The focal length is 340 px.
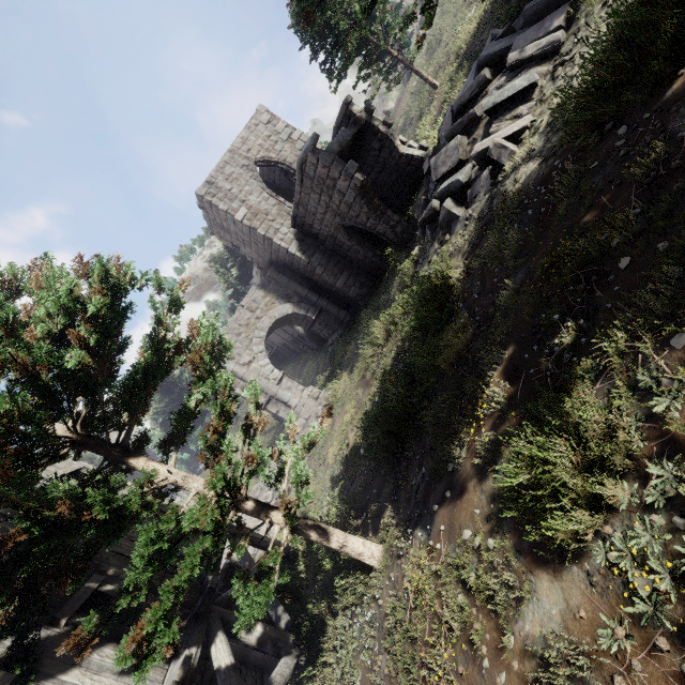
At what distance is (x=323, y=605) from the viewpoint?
25.8 ft

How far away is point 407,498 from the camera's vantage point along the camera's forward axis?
20.4 feet

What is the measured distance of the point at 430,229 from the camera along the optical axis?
33.3 ft

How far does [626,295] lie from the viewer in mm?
3100

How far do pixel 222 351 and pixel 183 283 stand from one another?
1.94m

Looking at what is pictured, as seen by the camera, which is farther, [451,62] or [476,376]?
[451,62]

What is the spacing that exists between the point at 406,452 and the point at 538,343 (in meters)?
3.75

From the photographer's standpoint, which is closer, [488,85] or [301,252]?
[488,85]

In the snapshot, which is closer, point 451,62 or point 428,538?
point 428,538

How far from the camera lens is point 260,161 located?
1716 cm

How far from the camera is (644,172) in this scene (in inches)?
142

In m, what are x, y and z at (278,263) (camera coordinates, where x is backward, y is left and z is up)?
(-19.33, 3.59, 4.44)

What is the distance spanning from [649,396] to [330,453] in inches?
420

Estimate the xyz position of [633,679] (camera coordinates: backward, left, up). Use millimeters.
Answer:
(-2242, -1902, -2204)

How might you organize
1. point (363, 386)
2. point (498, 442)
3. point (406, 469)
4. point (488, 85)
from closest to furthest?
point (498, 442) < point (406, 469) < point (488, 85) < point (363, 386)

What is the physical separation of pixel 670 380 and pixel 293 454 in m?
5.44

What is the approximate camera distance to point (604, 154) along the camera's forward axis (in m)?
4.38

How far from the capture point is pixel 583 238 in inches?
153

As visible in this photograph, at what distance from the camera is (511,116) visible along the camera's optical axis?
726 centimetres

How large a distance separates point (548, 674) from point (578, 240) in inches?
164

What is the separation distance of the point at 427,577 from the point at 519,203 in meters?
5.82

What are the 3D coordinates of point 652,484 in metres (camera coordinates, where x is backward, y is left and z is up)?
(-2.47, -2.23, -1.02)

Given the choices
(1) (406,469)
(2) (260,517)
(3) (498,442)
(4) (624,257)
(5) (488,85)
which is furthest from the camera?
(5) (488,85)
